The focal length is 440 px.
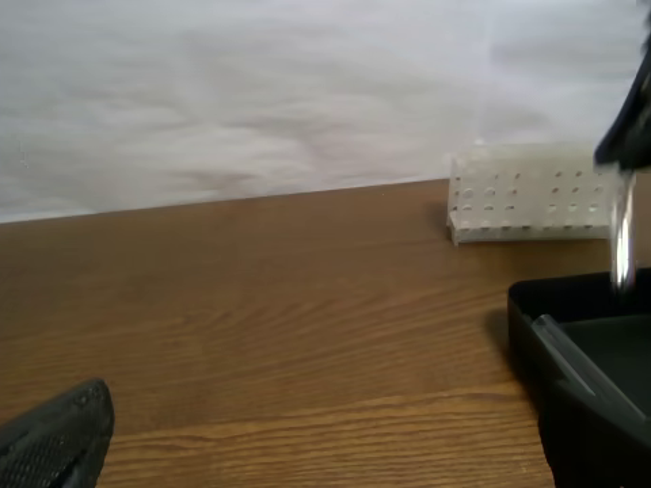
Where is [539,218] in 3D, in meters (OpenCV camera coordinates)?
(0.234, -0.028, 0.481)

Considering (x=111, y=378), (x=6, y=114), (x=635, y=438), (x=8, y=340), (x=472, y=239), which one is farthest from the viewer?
(x=6, y=114)

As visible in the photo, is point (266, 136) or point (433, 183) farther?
point (433, 183)

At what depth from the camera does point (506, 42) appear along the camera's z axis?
1.867 ft

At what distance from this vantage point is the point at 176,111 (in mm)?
567

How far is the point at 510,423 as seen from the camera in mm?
287

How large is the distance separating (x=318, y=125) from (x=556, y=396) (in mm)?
546

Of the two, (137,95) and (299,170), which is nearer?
(137,95)

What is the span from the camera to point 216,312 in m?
0.409

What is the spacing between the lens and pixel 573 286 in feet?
1.144

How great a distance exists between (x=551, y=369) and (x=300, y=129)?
433 millimetres

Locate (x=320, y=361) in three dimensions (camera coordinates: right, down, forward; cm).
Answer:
(-0.4, 9.3, 34.7)

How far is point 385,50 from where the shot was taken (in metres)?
0.558

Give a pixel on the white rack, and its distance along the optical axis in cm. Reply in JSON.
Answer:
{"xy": [529, 197], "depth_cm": 46.8}

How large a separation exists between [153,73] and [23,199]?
0.866 feet

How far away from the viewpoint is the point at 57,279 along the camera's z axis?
1.566 ft

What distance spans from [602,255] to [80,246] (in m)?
0.598

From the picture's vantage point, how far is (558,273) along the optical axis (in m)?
0.431
